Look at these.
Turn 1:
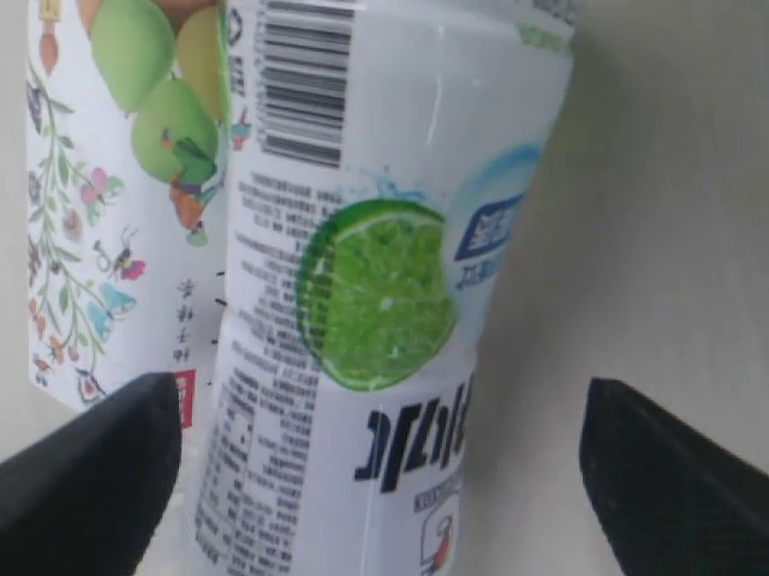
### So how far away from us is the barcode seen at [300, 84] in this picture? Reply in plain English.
Judging by eye, the barcode seen at [300, 84] is 9.5 cm from the camera.

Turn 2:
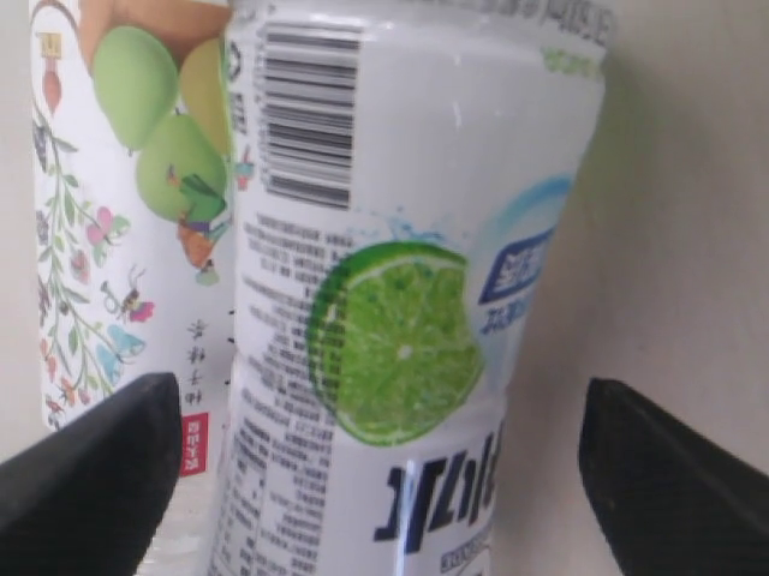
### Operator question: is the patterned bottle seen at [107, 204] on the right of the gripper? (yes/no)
no

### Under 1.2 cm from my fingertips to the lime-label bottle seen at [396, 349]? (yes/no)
no

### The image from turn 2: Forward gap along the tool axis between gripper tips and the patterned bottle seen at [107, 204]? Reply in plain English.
The forward offset of the patterned bottle seen at [107, 204] from the gripper's fingertips along the tool axis is 2.4 cm.

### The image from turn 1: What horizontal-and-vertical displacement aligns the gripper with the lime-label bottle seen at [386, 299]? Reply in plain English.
Depth aside, aligning with the lime-label bottle seen at [386, 299] needs a move of 0.1 cm to the left and 2.9 cm up.

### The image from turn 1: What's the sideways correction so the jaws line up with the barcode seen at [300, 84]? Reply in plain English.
The side-to-side move that centers the gripper on the barcode seen at [300, 84] is 1.5 cm to the left.

